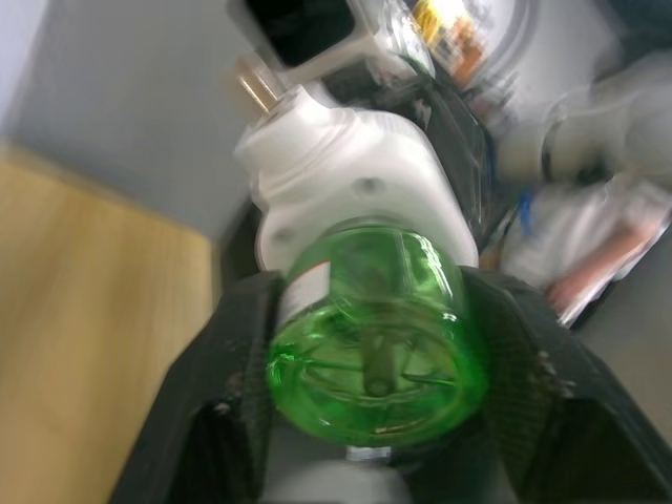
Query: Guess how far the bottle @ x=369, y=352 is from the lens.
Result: 7.8cm
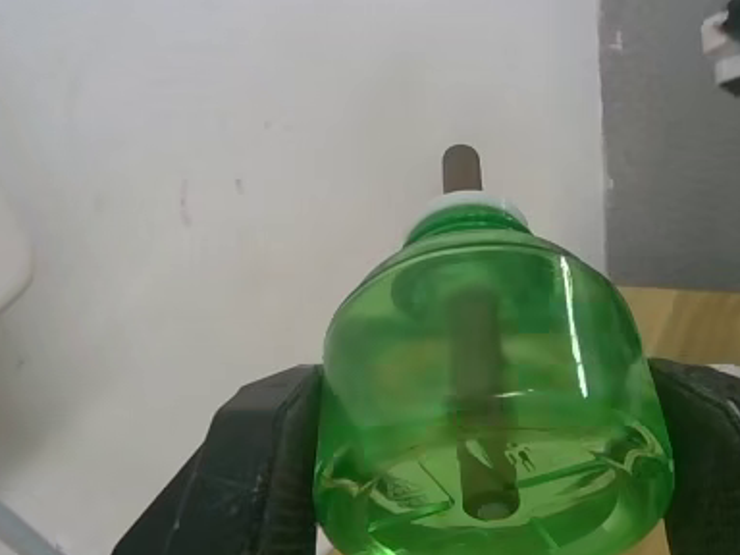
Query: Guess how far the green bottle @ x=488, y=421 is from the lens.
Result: 7.7cm
